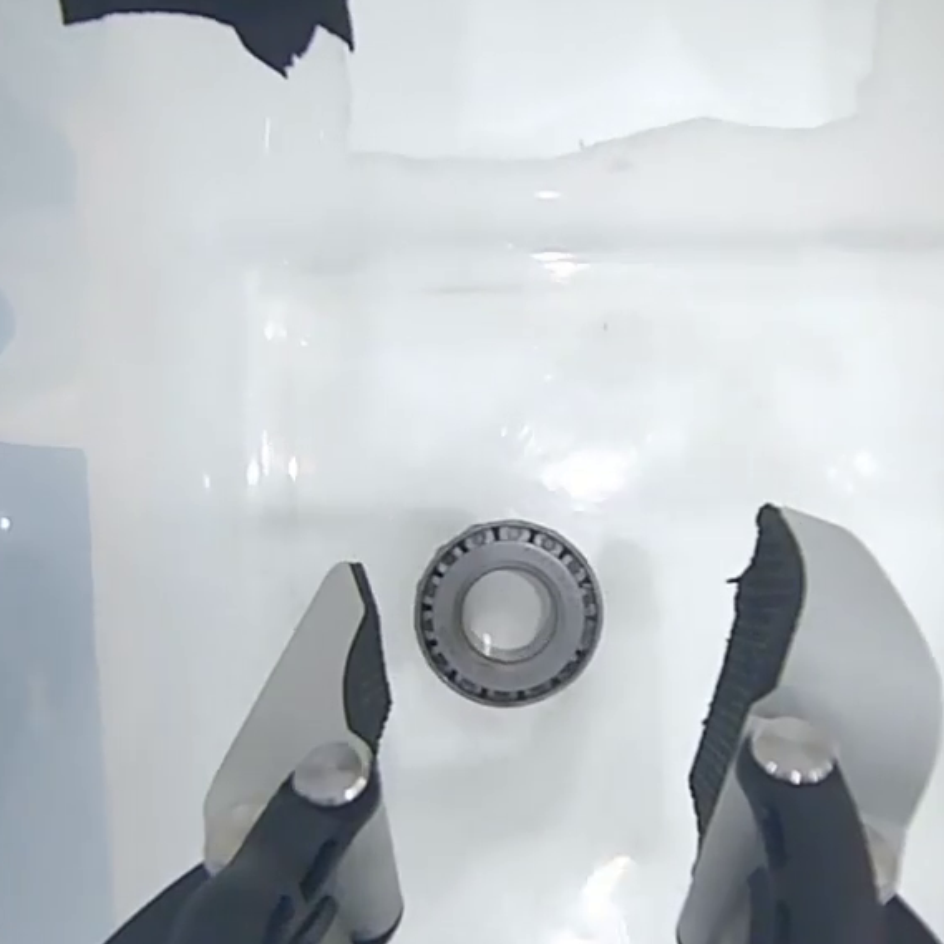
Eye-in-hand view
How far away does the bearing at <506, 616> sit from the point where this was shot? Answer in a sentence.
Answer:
From where the picture was taken, the bearing at <506, 616> is about 169 millimeters away.
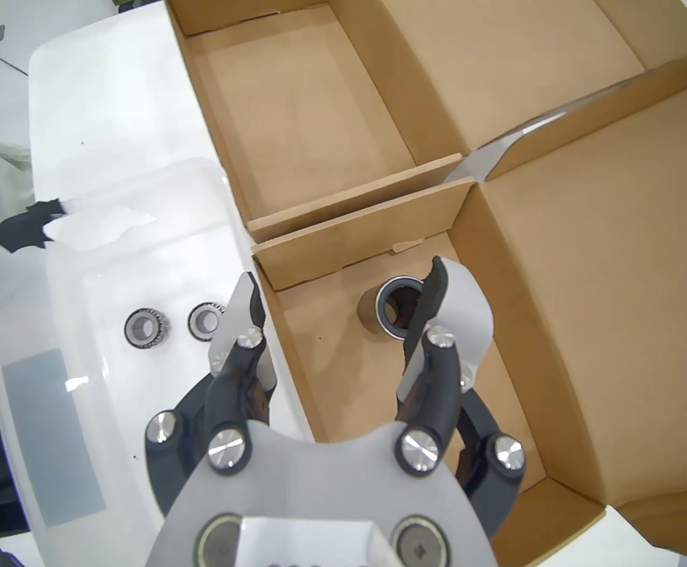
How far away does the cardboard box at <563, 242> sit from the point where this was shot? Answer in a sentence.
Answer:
From where the picture was taken, the cardboard box at <563, 242> is about 197 millimeters away.
